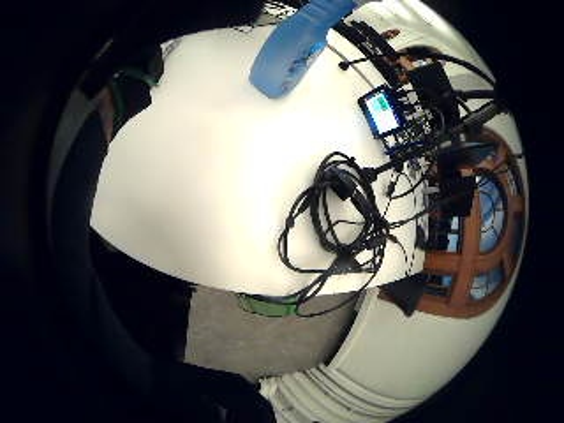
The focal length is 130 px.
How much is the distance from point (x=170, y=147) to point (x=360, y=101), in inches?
Straight line: 16.9 in.
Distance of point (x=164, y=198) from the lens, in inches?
That's 4.1 in.
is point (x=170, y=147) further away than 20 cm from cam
No
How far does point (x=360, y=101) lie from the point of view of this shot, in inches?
The depth is 10.7 in.
